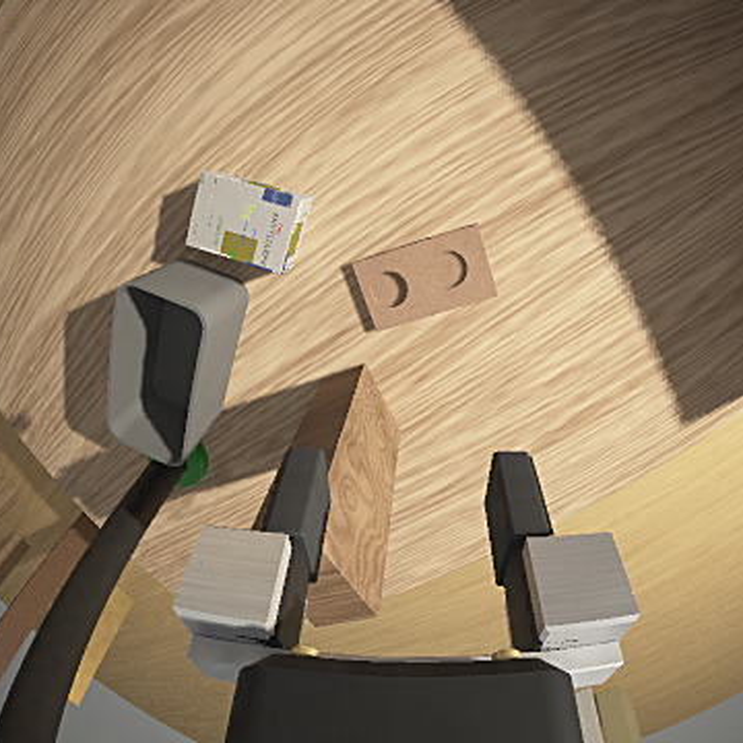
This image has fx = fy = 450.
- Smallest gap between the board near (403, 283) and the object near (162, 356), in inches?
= 4.6
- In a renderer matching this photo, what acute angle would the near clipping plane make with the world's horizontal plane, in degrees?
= 25
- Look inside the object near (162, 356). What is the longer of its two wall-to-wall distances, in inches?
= 7.0
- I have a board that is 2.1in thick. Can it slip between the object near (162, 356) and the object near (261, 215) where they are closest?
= No
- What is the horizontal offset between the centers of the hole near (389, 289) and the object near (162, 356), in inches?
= 9.2
